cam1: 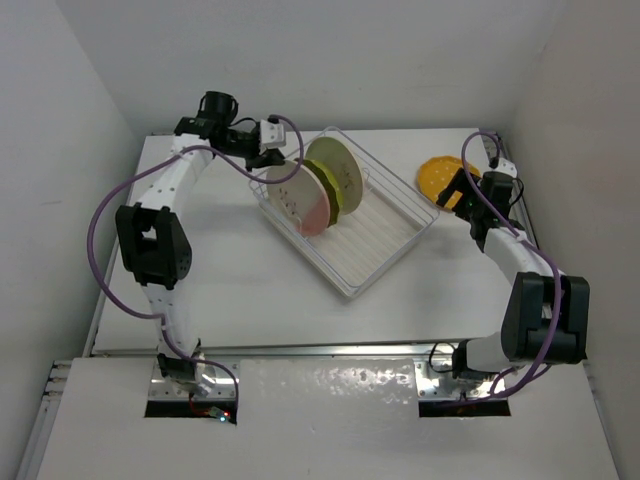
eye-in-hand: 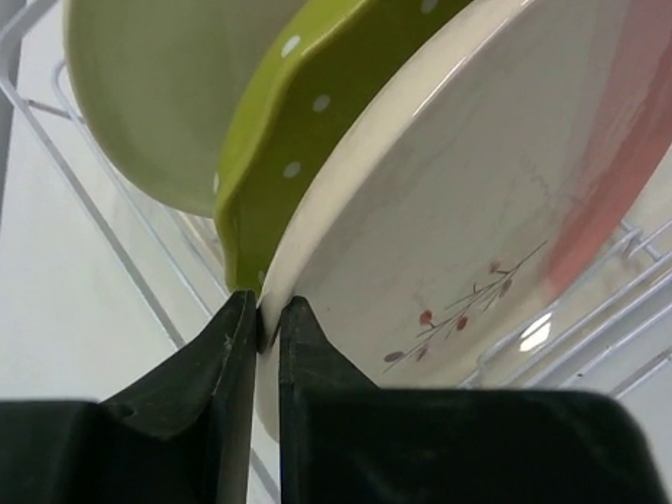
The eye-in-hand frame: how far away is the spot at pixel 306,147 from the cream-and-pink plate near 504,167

In the real scene, the cream-and-pink plate near 504,167 and the spot at pixel 306,147 are separated by 6.6 centimetres, point to point.

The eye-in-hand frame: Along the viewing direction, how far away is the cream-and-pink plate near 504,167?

The camera is separated from the cream-and-pink plate near 504,167 by 19.0 centimetres.

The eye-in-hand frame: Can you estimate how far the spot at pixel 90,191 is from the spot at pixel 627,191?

The 3D distance between the spot at pixel 627,191 and the spot at pixel 90,191 comes to 36.6 centimetres.

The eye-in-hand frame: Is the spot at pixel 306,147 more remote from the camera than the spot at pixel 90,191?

No.

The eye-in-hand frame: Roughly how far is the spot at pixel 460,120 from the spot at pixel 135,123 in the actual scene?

The real-world distance between the spot at pixel 460,120 and the spot at pixel 135,123 is approximately 13.4 centimetres.

